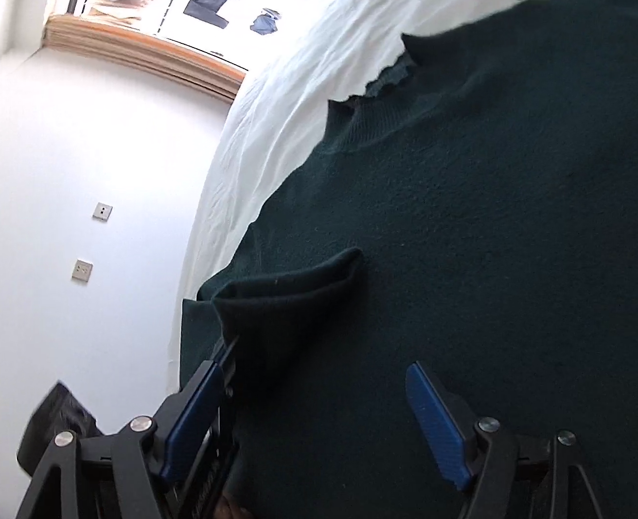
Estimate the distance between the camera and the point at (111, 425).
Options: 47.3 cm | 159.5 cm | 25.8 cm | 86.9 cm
86.9 cm
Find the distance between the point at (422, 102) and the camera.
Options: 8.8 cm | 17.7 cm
17.7 cm
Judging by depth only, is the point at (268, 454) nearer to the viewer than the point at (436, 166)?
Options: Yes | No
No
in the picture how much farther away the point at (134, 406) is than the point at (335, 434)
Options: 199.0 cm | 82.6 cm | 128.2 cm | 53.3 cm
82.6 cm
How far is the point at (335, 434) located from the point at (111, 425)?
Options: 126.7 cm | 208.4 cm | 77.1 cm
126.7 cm
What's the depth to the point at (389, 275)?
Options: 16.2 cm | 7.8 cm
16.2 cm
